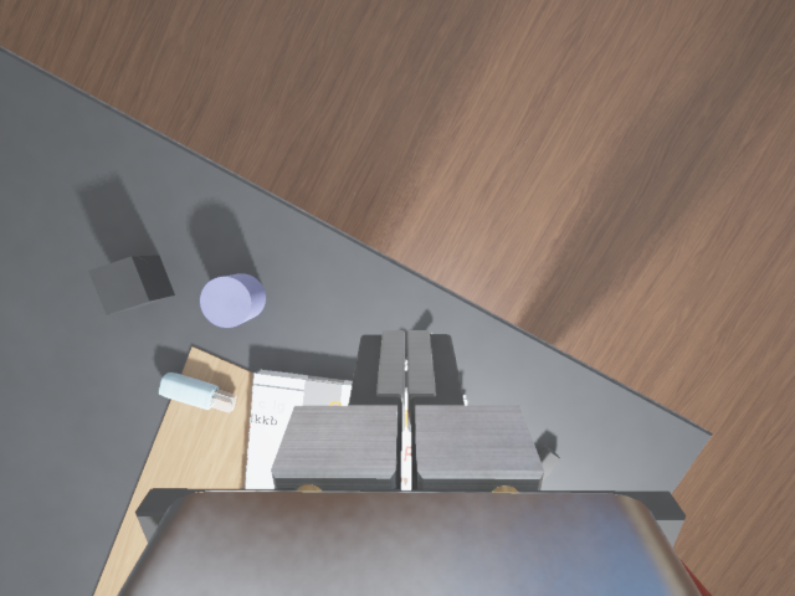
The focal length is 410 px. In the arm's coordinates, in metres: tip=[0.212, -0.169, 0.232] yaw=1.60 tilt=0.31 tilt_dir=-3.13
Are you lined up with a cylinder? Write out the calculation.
Cylinder: pixel (232, 299)
Going straight down, the gripper lands at: (404, 291)
Gap right in the picture ≈ -0.112 m
Gap up in the picture ≈ -0.002 m
Picture right, in the arm's axes = (cos(yaw), sin(yaw)) = (cos(1.60), sin(1.60)) = (-0.029, 1.000)
Picture up, in the arm's axes = (-sin(yaw), cos(yaw)) = (-1.000, -0.029)
Move = gap right · picture right + gap up · picture up = -0.112 · (-0.029, 1.000) + (-0.002) · (-1.000, -0.029) = (0.005, -0.112) m
New position = tip + move = (0.212, -0.169) + (0.005, -0.112) = (0.217, -0.281) m
Distance to move = √(0.005² + (-0.112)²) = 0.112 m
Lined up (within 0.02 m)? 0.112 ≥ 0.02, so no
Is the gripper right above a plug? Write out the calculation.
Plug: pixel (548, 461)
Going straight down, the gripper lands at: (404, 291)
Gap right in the picture ≈ 0.103 m
Gap up in the picture ≈ -0.124 m
Picture right, in the arm's axes = (cos(yaw), sin(yaw)) = (cos(1.60), sin(1.60)) = (-0.029, 1.000)
Picture up, in the arm's axes = (-sin(yaw), cos(yaw)) = (-1.000, -0.029)
Move = gap right · picture right + gap up · picture up = 0.103 · (-0.029, 1.000) + (-0.124) · (-1.000, -0.029) = (0.121, 0.107) m
New position = tip + move = (0.212, -0.169) + (0.121, 0.107) = (0.333, -0.062) m
Distance to move = √(0.121² + 0.107²) = 0.162 m
Lined up (within 0.02 m)? 0.162 ≥ 0.02, so no
